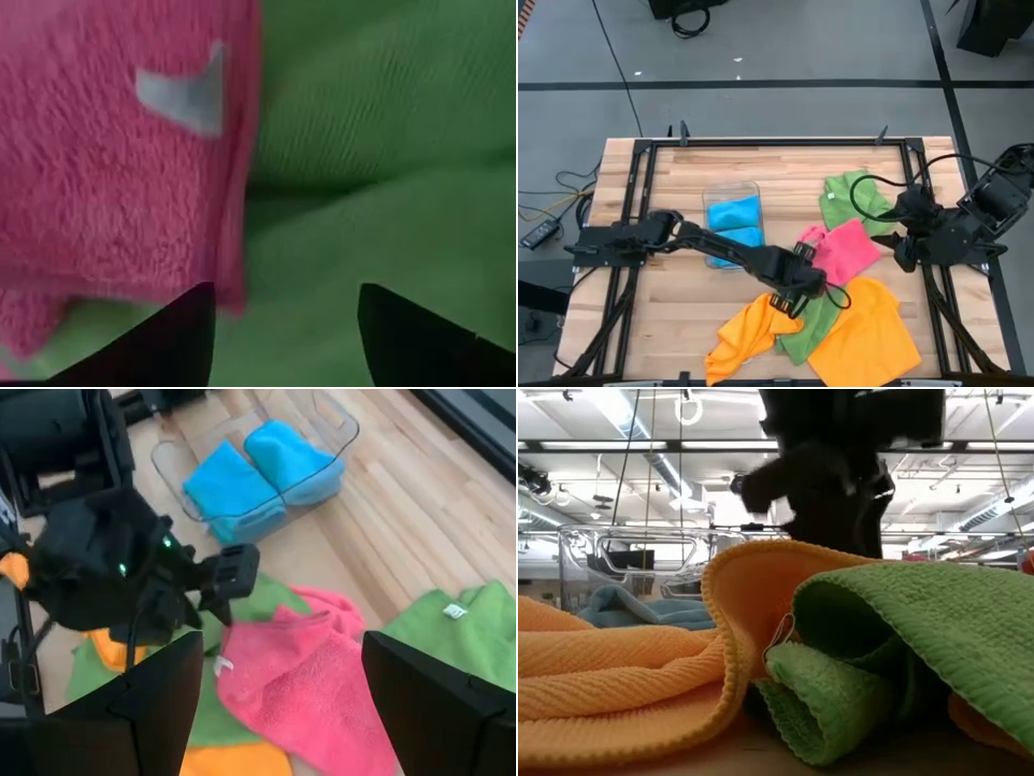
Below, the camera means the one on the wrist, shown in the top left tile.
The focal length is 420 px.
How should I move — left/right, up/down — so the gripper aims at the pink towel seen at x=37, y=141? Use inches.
Left: 3.4 in, up: 1.5 in
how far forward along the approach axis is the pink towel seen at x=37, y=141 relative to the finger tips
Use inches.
Approximately 1.8 in
